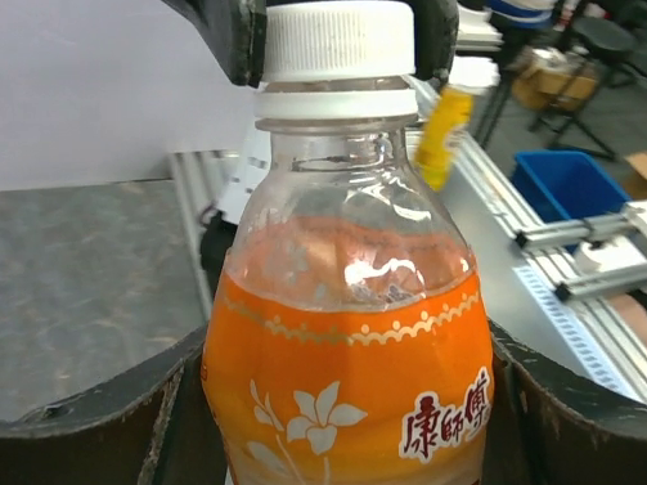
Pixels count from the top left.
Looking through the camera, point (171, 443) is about 8.0 centimeters away.
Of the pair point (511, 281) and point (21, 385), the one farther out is point (511, 281).
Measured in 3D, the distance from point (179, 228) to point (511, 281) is 49.3 centimeters.
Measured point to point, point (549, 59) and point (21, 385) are 306.9 centimeters apart.
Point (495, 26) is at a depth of 140.8 centimeters.
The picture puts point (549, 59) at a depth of 283.5 centimeters.
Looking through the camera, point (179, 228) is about 71.0 centimeters away.
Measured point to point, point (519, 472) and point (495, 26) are 155.1 centimeters apart.
